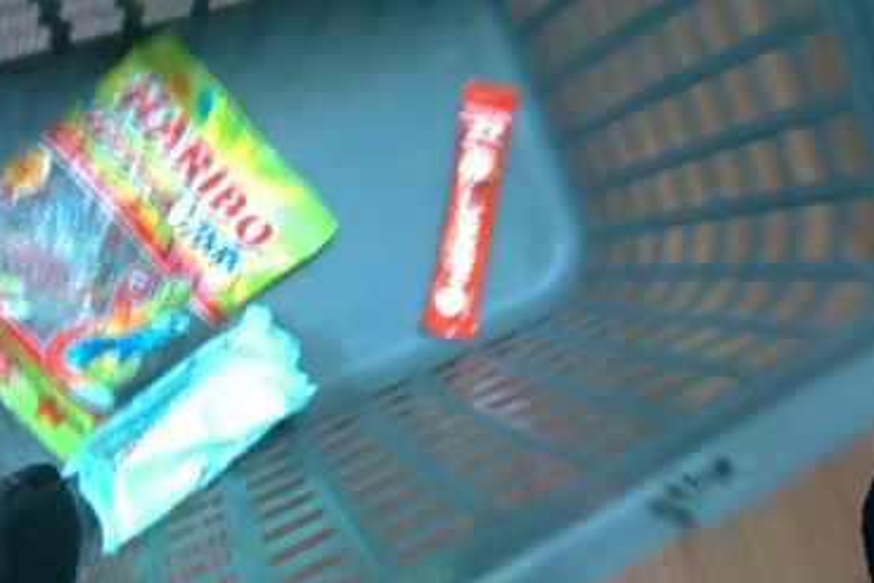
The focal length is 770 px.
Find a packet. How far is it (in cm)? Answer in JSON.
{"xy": [72, 278], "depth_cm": 36.4}
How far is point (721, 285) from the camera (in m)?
0.35
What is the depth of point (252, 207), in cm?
41.2
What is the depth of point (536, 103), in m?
0.47
